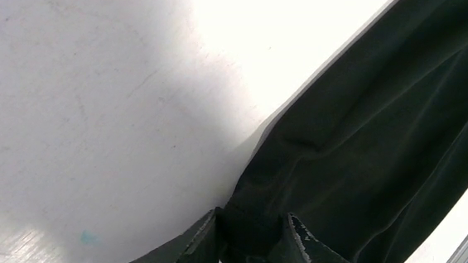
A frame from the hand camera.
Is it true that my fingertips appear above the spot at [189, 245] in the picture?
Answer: yes
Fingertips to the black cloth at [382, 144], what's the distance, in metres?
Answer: 0.100
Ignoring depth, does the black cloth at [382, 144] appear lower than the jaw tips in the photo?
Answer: no
